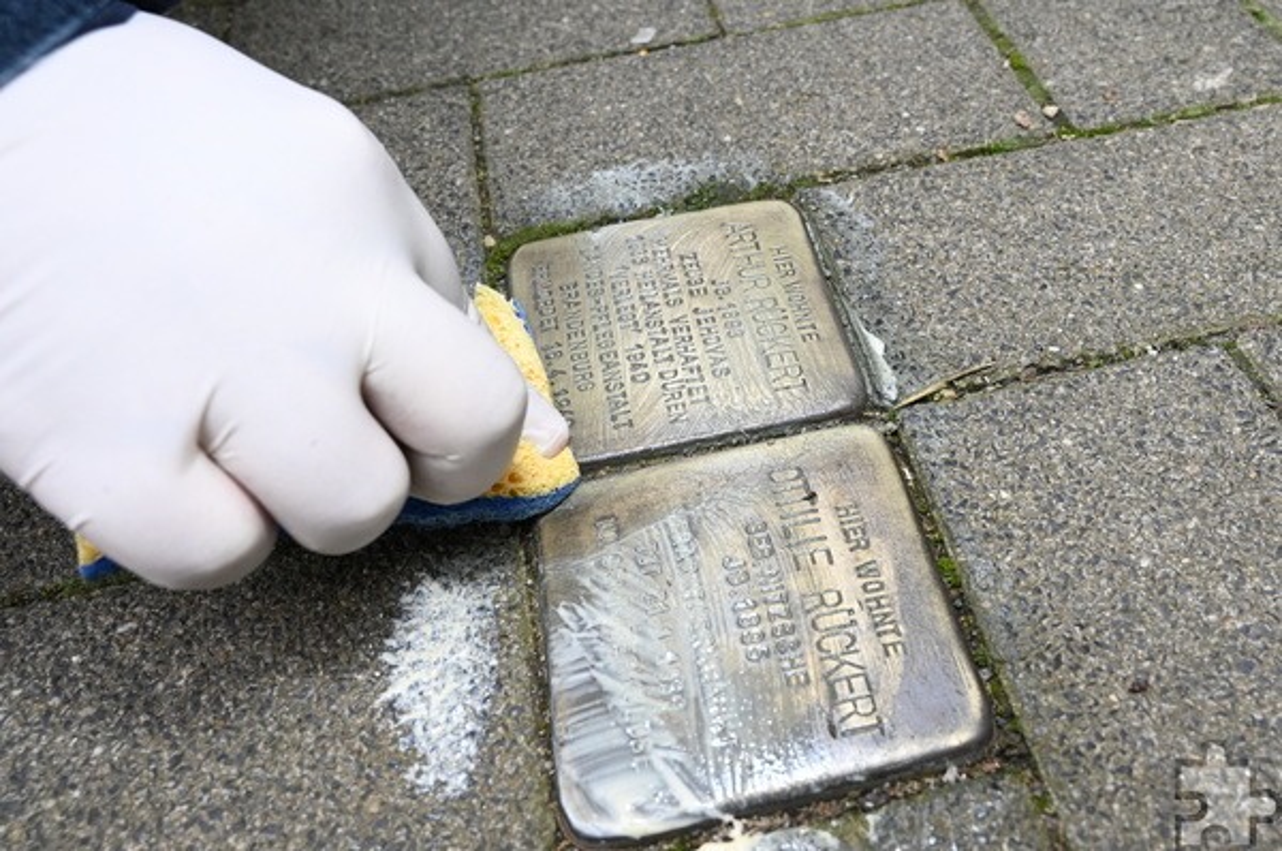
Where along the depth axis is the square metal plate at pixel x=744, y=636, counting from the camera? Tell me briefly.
In this image, the depth of the square metal plate at pixel x=744, y=636 is roughly 39.7cm.

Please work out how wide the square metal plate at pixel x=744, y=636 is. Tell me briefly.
The true width of the square metal plate at pixel x=744, y=636 is 9.4cm.

